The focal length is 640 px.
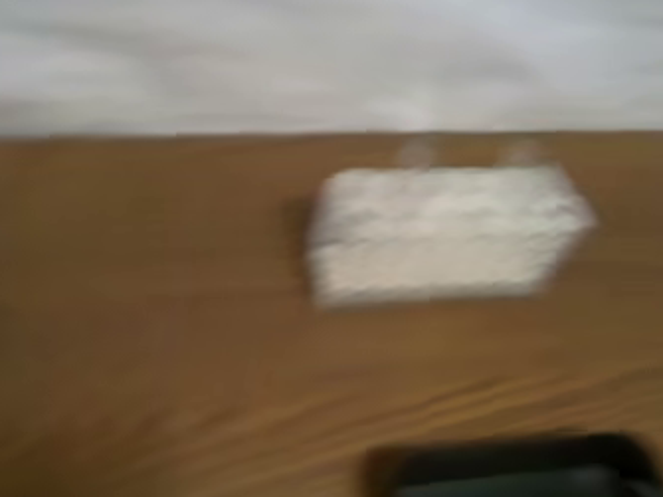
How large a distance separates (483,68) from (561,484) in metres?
0.351

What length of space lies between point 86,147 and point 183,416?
0.857ft

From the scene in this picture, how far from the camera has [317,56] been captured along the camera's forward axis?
0.536 metres

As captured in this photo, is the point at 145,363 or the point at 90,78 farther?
the point at 90,78

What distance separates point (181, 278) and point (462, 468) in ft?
0.787

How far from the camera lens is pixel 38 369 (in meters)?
0.411

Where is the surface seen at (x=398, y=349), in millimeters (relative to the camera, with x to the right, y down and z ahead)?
(49, 75, 474)

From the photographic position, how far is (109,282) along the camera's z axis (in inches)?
18.22

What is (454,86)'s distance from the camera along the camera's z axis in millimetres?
591

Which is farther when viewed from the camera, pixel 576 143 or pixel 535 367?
pixel 576 143

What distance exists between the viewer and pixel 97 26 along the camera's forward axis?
47.6 cm

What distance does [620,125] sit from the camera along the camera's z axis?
2.201ft

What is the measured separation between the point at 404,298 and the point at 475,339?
0.062 metres

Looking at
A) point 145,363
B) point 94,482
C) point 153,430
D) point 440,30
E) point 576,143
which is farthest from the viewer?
point 576,143

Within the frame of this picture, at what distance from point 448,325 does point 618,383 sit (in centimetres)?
13.3

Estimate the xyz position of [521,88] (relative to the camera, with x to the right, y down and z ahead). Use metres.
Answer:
(0.173, -0.146, 0.607)

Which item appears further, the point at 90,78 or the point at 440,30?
the point at 440,30

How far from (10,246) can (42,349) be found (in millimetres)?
94

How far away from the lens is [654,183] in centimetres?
64.4

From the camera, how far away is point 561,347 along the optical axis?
502 mm

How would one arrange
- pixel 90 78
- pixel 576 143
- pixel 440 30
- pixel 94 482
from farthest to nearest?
pixel 576 143
pixel 440 30
pixel 90 78
pixel 94 482

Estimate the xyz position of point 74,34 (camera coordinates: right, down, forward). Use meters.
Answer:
(-0.193, -0.160, 0.476)

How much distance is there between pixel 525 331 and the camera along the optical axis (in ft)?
1.659
